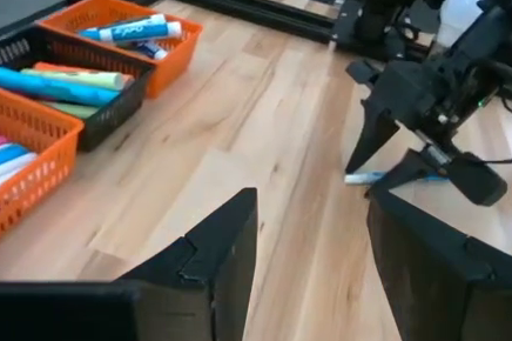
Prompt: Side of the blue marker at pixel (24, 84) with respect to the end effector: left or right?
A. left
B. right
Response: A

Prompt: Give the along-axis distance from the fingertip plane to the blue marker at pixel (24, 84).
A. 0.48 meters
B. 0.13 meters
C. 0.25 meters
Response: C

